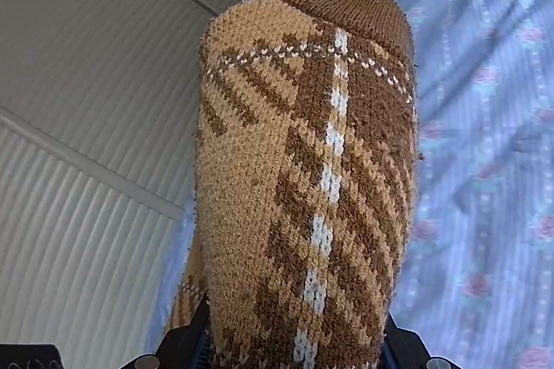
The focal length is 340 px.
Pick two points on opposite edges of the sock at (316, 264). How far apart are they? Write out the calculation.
True size ≈ 5.4 cm
Edge pixels: (202, 261), (400, 267)
Size in the image = √((400 - 202)² + (267 - 261)²) = 198 px
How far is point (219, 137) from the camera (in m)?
0.09
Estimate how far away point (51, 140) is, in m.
0.93
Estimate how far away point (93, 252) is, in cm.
101.0
